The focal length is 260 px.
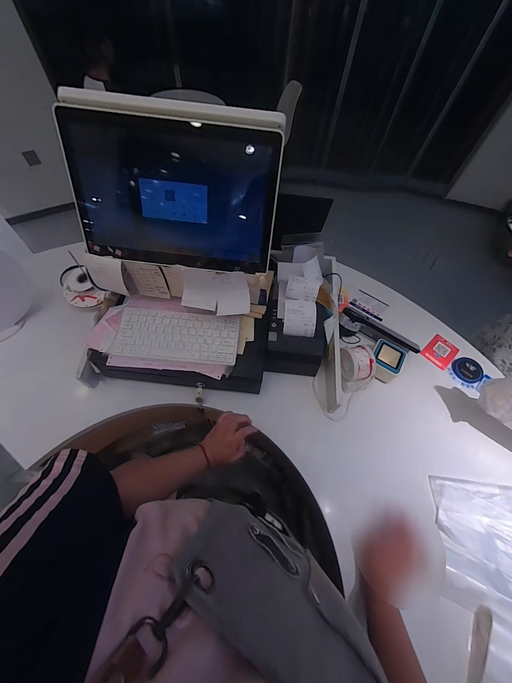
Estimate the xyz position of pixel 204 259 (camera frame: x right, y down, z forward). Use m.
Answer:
(-0.108, -0.172, 0.534)

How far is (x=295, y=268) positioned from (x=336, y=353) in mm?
251

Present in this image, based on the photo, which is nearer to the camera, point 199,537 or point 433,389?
point 199,537

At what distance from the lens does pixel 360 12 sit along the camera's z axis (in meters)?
1.66

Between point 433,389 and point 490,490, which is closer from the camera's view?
point 490,490

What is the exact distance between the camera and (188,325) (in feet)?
2.03

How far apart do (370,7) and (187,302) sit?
2.46m

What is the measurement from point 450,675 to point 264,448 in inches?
31.86

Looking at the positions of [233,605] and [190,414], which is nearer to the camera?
[233,605]

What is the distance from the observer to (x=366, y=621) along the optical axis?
0.42m

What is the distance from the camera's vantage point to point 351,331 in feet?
2.60

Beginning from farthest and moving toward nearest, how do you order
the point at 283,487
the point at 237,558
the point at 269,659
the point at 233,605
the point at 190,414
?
1. the point at 283,487
2. the point at 190,414
3. the point at 237,558
4. the point at 233,605
5. the point at 269,659

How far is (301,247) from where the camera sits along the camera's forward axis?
2.350 feet

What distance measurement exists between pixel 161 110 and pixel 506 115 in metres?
2.65

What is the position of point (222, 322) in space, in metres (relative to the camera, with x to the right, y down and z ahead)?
(-0.083, -0.047, 0.629)

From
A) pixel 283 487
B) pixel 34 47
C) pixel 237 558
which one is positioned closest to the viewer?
pixel 237 558

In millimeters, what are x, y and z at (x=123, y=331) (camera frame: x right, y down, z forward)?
(-314, -24, 606)

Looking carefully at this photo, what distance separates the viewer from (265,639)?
0.18 metres

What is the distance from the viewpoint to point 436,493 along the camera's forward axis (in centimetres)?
57.0

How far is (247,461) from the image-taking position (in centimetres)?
119.0

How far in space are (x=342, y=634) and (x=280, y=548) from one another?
0.08 metres

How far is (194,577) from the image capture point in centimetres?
20.3

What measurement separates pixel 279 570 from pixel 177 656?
0.12 m
